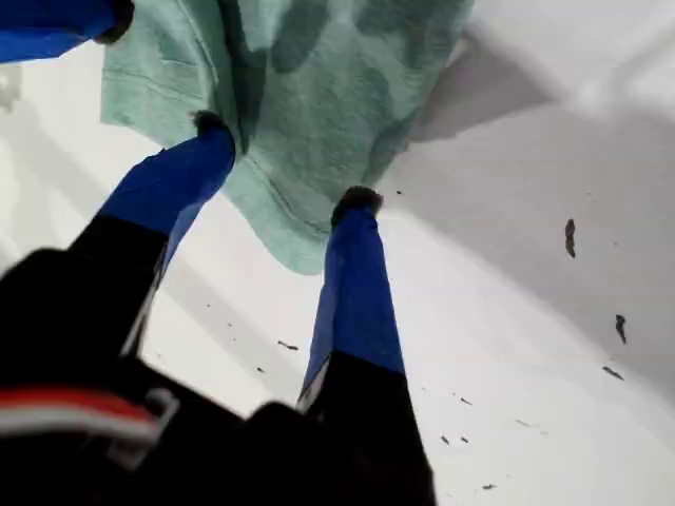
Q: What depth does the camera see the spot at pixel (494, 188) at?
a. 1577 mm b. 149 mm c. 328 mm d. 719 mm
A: b. 149 mm
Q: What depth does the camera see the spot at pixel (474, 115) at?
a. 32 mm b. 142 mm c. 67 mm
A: b. 142 mm
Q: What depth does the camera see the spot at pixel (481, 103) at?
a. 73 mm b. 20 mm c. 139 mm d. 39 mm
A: c. 139 mm
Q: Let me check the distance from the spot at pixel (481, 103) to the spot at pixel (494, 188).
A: 24 mm
